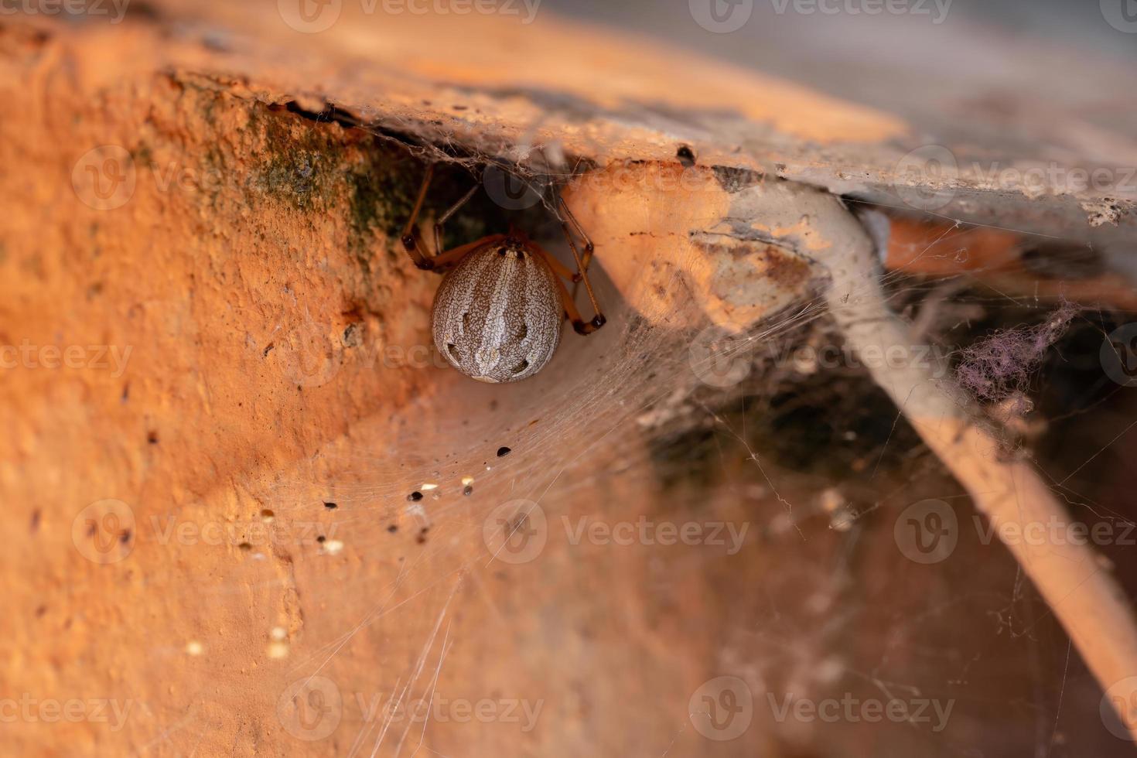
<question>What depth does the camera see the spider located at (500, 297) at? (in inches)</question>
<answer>2.2 in</answer>
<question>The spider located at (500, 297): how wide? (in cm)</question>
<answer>1.4 cm</answer>
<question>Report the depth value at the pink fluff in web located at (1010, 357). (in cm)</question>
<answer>6.1 cm</answer>
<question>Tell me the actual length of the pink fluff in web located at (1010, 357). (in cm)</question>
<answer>1.1 cm</answer>
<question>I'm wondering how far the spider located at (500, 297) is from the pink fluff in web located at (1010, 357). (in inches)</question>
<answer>1.6 in</answer>
